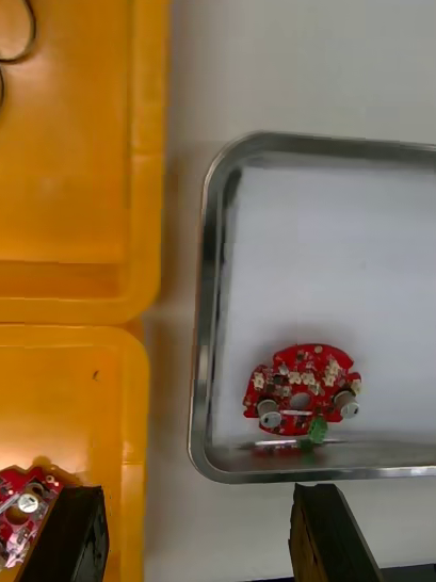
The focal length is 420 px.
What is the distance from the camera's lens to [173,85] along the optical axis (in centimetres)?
26.9

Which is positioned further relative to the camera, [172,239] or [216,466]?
[216,466]

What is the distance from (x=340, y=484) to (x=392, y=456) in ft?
0.188

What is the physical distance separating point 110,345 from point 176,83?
0.171 metres

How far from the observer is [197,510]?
363 mm

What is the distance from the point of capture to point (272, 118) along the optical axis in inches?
11.19

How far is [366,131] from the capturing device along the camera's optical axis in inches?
11.71

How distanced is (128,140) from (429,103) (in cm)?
21.0

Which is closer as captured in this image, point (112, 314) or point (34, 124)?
point (112, 314)

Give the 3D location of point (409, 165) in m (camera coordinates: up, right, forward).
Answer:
(0.089, 0.137, 0.304)

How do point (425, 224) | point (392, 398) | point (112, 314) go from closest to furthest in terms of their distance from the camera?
point (112, 314) < point (425, 224) < point (392, 398)

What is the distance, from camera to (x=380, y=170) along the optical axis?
0.302 meters

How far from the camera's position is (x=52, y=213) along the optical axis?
274 millimetres

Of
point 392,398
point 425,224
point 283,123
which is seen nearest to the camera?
point 283,123

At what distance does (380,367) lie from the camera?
347 mm

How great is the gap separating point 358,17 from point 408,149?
92mm

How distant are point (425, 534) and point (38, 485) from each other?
0.376 m

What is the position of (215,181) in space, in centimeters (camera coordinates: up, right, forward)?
(6.7, -0.1, 25.9)

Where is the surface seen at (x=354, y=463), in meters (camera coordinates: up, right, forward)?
(-0.143, 0.113, 0.346)

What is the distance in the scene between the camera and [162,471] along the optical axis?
13.61 inches

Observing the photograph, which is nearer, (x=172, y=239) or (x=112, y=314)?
(x=112, y=314)

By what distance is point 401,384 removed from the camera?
0.355m

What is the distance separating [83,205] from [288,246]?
0.477ft
